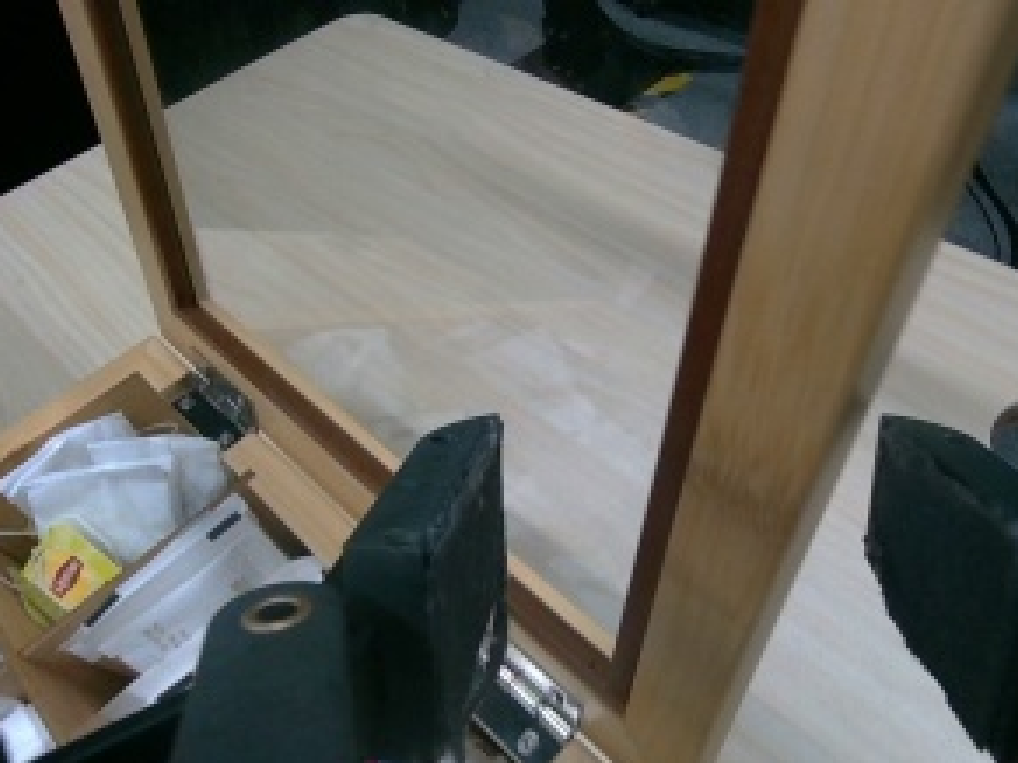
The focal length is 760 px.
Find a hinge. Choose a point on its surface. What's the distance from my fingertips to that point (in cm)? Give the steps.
Where the fingertips would meet: pixel (681, 463), depth: about 11.2 cm
Hinge: pixel (526, 715), depth: about 17.4 cm
Forward = object depth - fingertip depth = 17.4 - 11.2 = 6.2 cm
Right of the fingertips: about -3.0 cm
Down from the fingertips: about 6.2 cm
Straight-line distance = sqrt(forward^2 + right^2 + down^2) = sqrt(6.2^2 + (-3.0)^2 + 6.2^2) = 9.3 cm
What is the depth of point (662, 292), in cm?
35.6
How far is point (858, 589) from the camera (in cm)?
26.3
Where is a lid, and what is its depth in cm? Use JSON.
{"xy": [274, 271], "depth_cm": 38.7}
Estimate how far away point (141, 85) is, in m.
0.200
